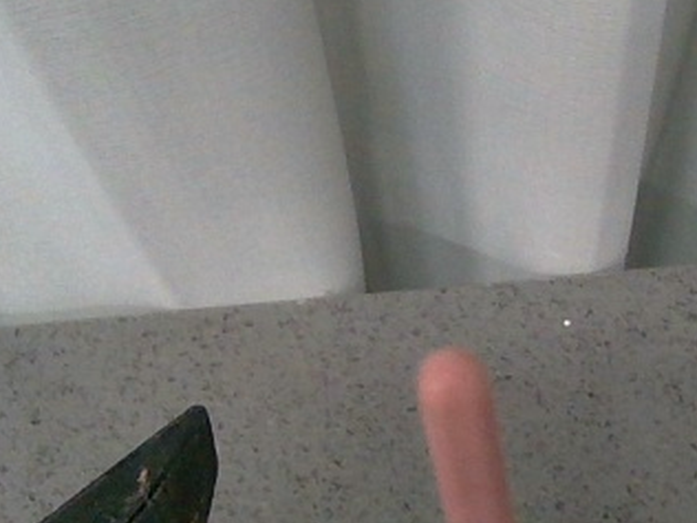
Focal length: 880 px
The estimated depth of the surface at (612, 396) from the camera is 12 in.
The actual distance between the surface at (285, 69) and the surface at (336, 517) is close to 6 in.
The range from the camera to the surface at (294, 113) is 11 in.
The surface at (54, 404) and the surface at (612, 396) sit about 8 in from each other.
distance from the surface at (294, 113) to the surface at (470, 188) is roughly 3 in
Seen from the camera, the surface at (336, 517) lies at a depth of 12 in.
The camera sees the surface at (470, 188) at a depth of 13 in.
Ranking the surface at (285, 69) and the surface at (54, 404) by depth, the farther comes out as the surface at (54, 404).
